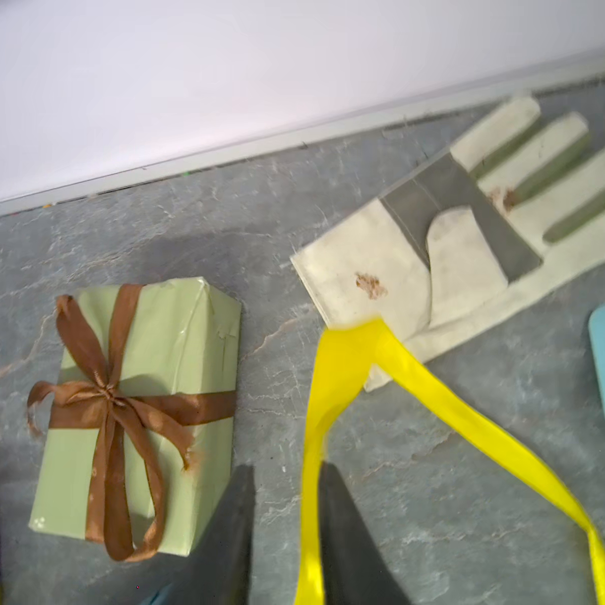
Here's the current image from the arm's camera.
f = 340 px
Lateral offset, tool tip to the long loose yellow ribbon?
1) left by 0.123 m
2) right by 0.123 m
2
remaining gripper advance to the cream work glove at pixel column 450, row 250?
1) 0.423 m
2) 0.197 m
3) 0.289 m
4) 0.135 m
2
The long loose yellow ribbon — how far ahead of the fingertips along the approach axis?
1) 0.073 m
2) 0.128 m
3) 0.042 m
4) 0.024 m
2
